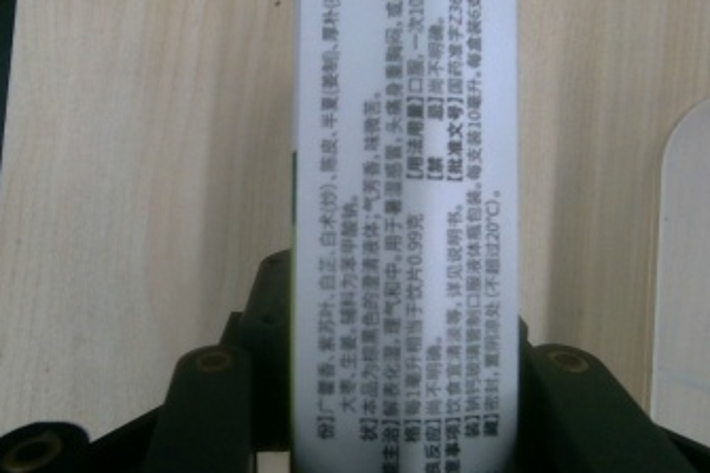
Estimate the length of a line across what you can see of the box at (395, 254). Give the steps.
True size ≈ 3.3 cm
Opposite edges: (293, 254), (518, 254)
Size in the image = 518 - 293 = 225 px
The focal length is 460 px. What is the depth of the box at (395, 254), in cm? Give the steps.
Distance = focal length × true size / size in the image = 460 × 3.3 / 225 = 6.7 cm
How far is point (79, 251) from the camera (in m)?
0.143
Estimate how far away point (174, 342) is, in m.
0.143
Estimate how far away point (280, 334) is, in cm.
8.0
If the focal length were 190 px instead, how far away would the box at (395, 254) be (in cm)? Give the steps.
Distance = focal length × true size / size in the image = 190 × 3.3 / 225 = 2.8 cm
